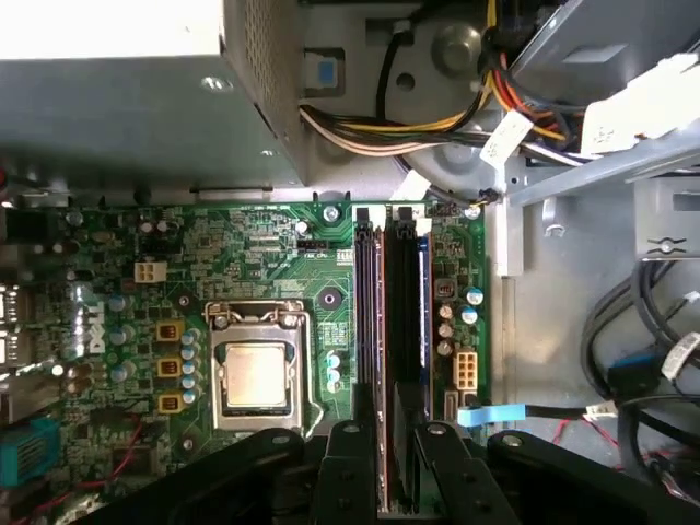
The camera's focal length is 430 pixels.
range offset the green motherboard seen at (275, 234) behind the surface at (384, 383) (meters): 0.034
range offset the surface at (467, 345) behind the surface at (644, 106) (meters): 0.113
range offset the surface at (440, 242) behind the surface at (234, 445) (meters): 0.119
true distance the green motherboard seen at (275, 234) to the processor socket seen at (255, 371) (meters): 0.070
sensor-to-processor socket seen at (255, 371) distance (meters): 0.217
